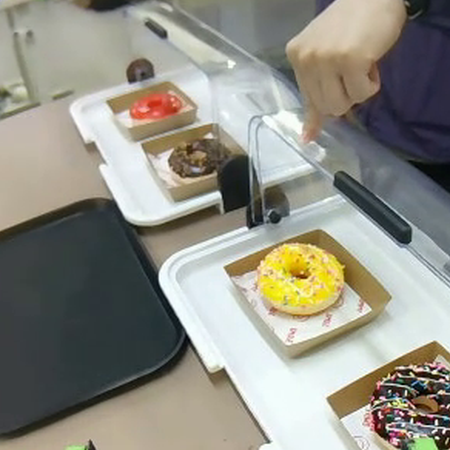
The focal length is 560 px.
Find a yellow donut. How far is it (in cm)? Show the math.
Position in the image: (301, 278)
Opposite edges: (258, 278), (342, 278)
Span in the image = 342 - 258 = 84 px
Physical span ~ 9.0 cm
Distance from the camera = focal length * physical span / span in the image = 560 * 9.0 / 84 = 60.0 cm
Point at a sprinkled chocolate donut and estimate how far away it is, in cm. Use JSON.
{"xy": [419, 401], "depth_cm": 46.4}
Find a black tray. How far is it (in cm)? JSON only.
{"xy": [60, 313], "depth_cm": 61.2}
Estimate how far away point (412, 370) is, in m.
0.490
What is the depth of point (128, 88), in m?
1.007
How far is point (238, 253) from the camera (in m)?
0.663
